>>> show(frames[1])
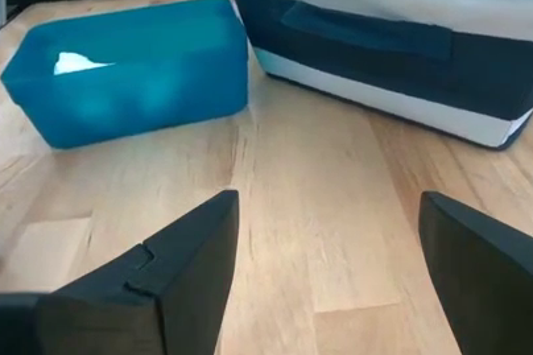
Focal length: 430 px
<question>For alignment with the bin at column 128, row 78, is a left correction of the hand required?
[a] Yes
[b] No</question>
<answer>[a]</answer>
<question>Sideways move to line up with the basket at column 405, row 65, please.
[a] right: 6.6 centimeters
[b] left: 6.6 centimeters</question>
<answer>[a]</answer>
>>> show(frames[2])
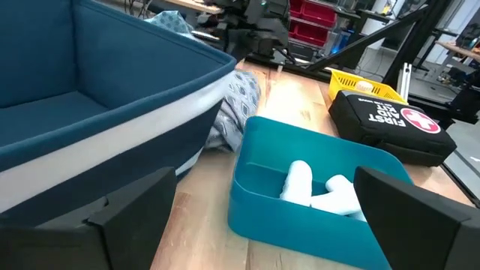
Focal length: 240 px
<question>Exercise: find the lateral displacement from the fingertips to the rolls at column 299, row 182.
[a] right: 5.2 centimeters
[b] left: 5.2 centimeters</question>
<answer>[a]</answer>
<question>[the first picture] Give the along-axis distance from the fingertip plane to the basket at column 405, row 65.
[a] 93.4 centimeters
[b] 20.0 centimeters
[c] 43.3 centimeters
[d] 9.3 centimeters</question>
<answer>[b]</answer>
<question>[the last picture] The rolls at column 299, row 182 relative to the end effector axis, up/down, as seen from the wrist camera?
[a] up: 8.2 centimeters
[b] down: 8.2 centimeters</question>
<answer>[b]</answer>
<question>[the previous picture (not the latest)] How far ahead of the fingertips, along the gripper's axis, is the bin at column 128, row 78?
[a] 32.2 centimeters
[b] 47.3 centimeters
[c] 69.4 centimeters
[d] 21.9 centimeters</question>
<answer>[d]</answer>
